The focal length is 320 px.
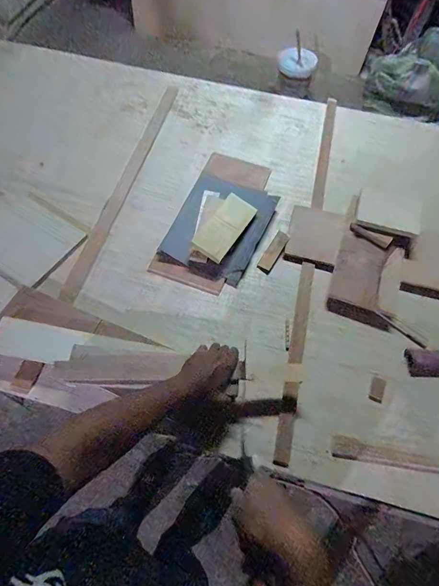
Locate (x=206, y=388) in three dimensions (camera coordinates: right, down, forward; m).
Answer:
(-0.023, 0.176, 0.580)

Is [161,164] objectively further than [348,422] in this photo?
Yes

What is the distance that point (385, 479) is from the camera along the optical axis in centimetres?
58.9

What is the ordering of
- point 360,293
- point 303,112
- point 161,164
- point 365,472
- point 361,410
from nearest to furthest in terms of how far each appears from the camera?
point 365,472 < point 361,410 < point 360,293 < point 161,164 < point 303,112

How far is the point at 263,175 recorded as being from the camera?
976 mm

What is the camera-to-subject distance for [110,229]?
0.850 metres

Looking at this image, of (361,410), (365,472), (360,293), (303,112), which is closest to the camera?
(365,472)

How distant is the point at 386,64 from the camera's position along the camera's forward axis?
5.795 feet

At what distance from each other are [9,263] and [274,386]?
1.118m

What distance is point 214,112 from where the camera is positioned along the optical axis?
1.091 metres

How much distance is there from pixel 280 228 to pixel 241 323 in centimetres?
29.6

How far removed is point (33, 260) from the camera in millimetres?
1300

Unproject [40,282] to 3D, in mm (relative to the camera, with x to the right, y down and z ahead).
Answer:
(-429, -24, 770)

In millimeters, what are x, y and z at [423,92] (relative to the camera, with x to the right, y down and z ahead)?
(1087, -1068, 1740)

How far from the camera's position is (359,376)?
0.702 m

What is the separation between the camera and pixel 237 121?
108.2cm

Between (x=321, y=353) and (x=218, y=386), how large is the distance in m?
0.270

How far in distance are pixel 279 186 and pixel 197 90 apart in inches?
19.74

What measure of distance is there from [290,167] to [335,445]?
78.6 centimetres

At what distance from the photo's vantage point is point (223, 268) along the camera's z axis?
0.815 meters

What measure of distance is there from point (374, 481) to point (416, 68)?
2035mm

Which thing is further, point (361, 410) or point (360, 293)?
point (360, 293)

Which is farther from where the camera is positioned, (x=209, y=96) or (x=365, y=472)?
(x=209, y=96)
